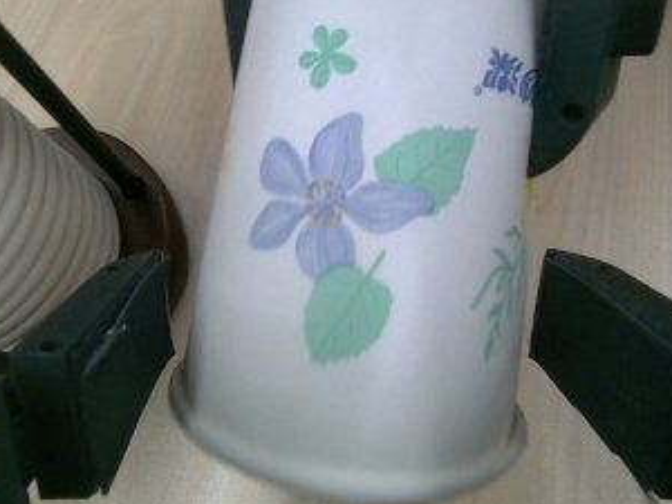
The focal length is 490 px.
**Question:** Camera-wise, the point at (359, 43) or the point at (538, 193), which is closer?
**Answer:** point at (359, 43)

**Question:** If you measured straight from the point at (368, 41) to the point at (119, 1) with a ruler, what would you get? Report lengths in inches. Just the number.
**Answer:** 8.2

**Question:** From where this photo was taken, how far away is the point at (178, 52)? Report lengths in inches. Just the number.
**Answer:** 7.9

